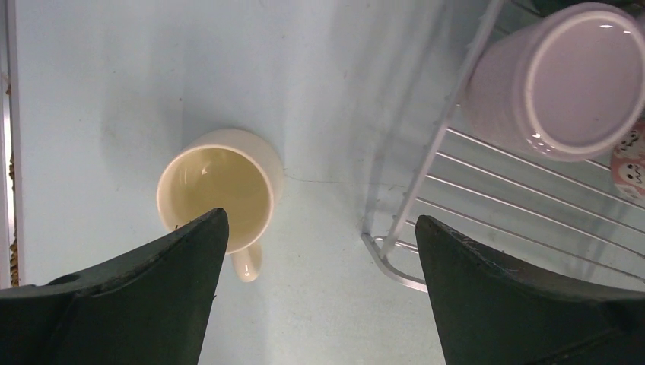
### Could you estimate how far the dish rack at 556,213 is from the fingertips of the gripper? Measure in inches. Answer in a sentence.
The separation between the fingertips and the dish rack at 556,213 measures 14.2 inches.

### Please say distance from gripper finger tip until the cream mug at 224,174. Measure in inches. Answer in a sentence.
Distance from the claw tips to the cream mug at 224,174 is estimated at 8.3 inches.

